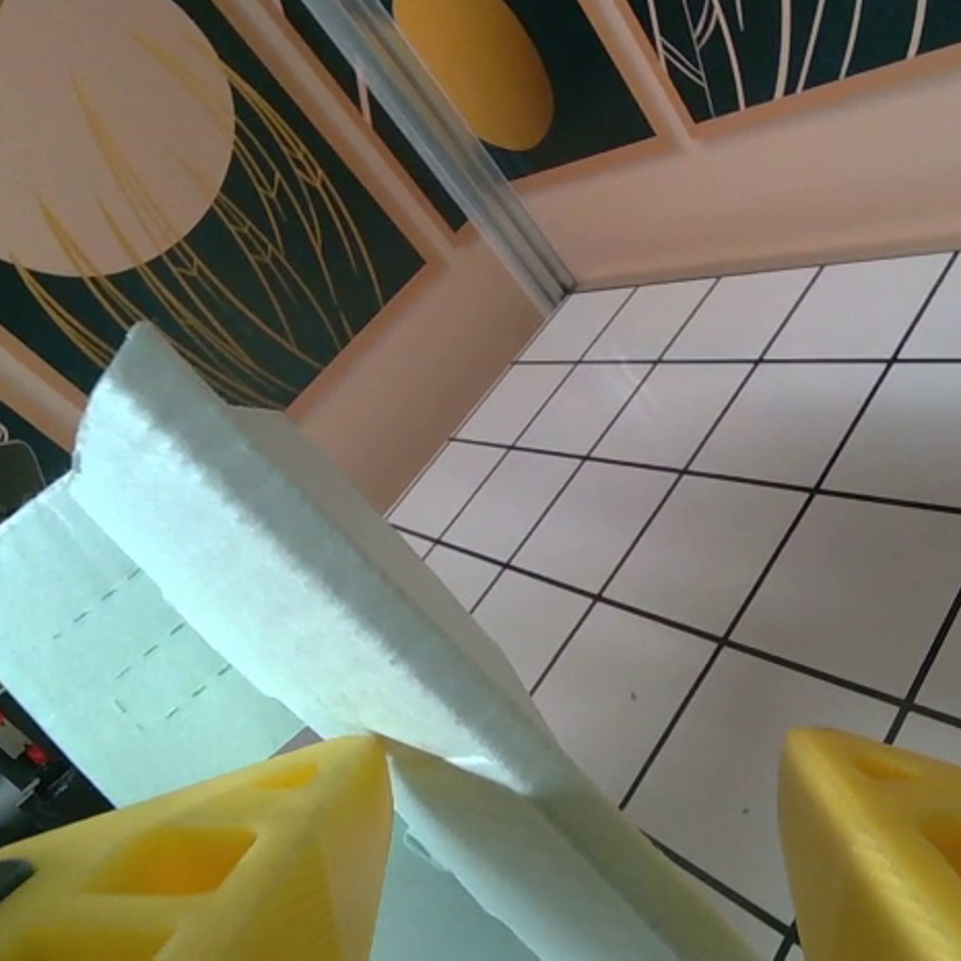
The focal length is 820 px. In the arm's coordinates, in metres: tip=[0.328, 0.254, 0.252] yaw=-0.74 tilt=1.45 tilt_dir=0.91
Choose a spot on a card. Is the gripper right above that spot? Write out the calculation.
Card: pixel (215, 549)
Going straight down, the gripper lands at: (582, 775)
Error right in the image ~ -0.021 m
Error up in the image ~ 0.012 m
Image right, in the arm's axes = (cos(yaw), sin(yaw)) = (cos(-0.74), sin(-0.74)) = (0.738, -0.674)
Image up, in the arm's axes = (-sin(yaw), cos(yaw)) = (0.674, 0.738)
Move = error right * image right + error up * image up = -0.021 * (0.738, -0.674) + 0.012 * (0.674, 0.738) = (-0.007, 0.023) m
Goal = tip + move = (0.328, 0.254) + (-0.007, 0.023) = (0.321, 0.277) m
Length of the move = sqrt((-0.007)**2 + 0.023**2) = 0.024 m
Lined up (within 0.02 m)? 0.024 >= 0.02, so no
